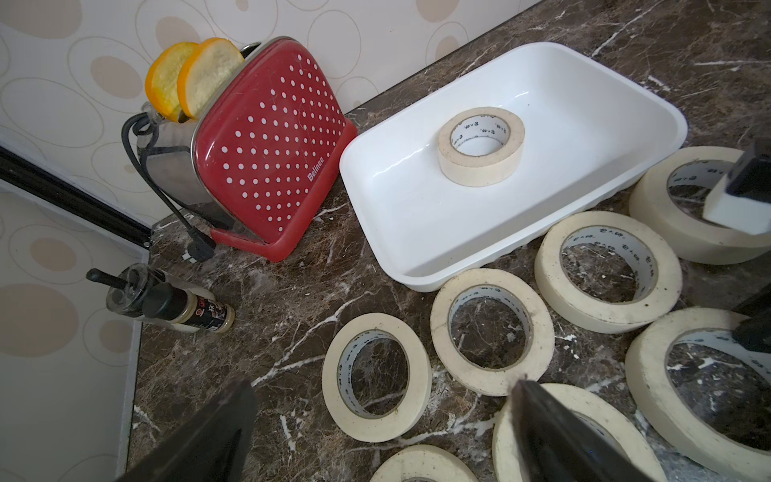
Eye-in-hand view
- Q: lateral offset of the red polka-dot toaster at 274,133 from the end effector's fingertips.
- left by 13.9 cm
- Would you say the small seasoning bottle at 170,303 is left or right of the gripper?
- left
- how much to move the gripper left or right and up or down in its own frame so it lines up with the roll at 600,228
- right by 23.2 cm / down by 3.1 cm
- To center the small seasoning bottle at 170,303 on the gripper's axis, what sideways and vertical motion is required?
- left by 25.1 cm / down by 11.8 cm
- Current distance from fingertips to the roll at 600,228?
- 30.7 cm
